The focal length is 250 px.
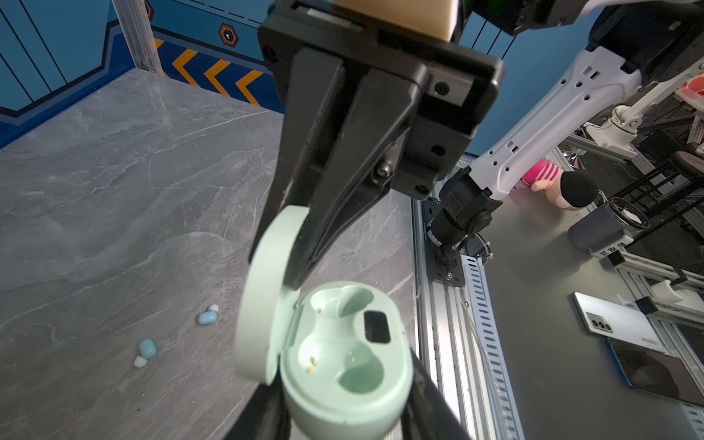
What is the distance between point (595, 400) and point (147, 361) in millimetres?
641

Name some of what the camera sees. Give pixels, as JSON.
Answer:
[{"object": "mint case", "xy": [336, 335]}]

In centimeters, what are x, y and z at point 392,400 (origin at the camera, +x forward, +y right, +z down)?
(6.8, 1.0, 4.4)

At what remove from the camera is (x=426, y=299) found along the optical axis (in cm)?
43.9

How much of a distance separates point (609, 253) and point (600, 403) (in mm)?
353

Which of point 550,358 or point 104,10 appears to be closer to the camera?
point 550,358

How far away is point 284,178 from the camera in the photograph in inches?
3.62

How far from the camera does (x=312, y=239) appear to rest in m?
0.089

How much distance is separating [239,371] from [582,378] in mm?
582

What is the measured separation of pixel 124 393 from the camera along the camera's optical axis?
0.270 meters

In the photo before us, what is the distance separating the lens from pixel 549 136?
0.339 meters

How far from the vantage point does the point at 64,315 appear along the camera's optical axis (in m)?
0.294

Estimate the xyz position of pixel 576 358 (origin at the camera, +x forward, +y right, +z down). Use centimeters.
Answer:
(45.1, 38.5, 22.2)

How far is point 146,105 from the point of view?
53.2cm

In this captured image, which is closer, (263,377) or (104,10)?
(263,377)

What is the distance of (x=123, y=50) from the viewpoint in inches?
23.21

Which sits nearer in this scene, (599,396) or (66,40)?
(599,396)

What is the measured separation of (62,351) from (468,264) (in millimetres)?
598
